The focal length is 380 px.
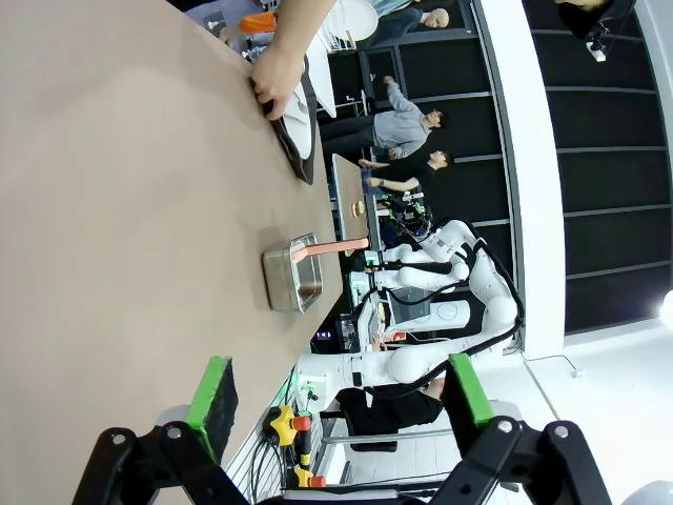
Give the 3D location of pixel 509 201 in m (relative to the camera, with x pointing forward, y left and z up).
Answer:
(3.706, -1.832, 0.603)

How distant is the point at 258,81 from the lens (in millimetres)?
639

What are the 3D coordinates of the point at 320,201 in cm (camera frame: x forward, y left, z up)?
(109.3, 4.4, 16.5)

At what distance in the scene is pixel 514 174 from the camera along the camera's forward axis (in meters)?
3.587

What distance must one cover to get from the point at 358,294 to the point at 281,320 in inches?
60.56

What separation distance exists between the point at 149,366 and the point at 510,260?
409.6 centimetres

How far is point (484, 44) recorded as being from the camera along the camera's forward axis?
342.7cm

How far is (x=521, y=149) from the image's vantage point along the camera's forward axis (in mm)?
3496

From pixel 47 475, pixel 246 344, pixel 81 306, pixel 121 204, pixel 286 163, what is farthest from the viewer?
pixel 286 163

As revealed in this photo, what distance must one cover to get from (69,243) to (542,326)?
4.300m

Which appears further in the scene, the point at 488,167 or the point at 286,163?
the point at 488,167

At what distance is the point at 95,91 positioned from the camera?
26.9cm

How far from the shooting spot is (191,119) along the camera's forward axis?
439mm

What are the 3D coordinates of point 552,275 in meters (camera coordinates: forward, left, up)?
(3.608, -2.308, -0.173)

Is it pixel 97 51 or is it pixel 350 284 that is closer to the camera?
pixel 97 51

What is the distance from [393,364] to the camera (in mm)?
1084

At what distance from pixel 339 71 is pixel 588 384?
4.124 m

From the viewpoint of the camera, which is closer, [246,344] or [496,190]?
[246,344]

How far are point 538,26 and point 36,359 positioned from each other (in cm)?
467.1

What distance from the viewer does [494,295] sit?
1186mm

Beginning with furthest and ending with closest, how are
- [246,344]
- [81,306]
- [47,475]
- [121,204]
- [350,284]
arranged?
1. [350,284]
2. [246,344]
3. [121,204]
4. [81,306]
5. [47,475]

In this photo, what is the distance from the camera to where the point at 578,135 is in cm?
334.3

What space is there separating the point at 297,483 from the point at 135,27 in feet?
3.592
